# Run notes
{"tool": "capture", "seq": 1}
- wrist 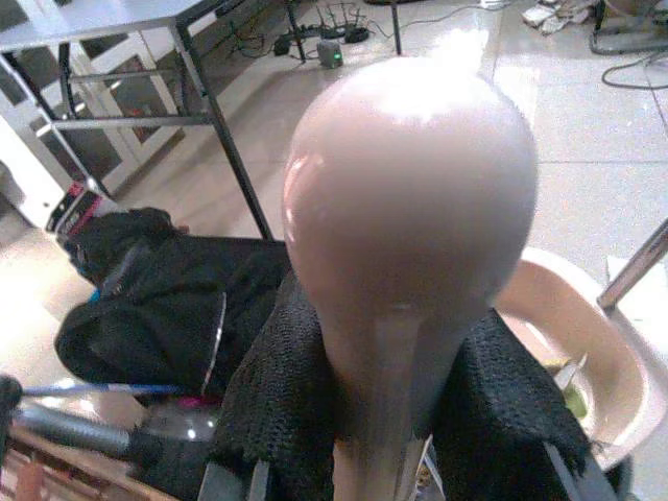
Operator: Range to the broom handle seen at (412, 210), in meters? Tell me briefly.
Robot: I'd say 0.061 m.
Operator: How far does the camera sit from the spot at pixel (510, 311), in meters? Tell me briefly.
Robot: About 0.567 m.
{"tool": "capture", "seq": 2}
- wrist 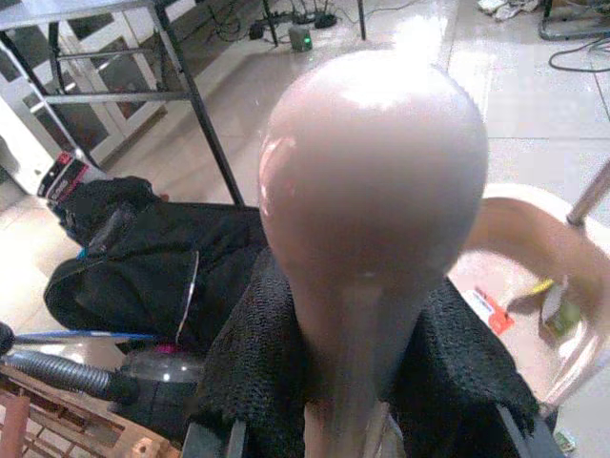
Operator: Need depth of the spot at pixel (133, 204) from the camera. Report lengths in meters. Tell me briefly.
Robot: Roughly 1.010 m from the viewpoint.
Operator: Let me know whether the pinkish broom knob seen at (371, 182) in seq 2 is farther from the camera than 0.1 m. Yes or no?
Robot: no
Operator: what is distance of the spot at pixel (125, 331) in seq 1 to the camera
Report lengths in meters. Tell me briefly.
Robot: Approximately 0.644 m.
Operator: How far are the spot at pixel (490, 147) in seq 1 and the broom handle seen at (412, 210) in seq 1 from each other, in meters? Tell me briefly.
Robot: Approximately 0.016 m.
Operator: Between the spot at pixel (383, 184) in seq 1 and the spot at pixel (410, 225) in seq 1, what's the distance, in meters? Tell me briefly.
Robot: Somewhere around 0.007 m.
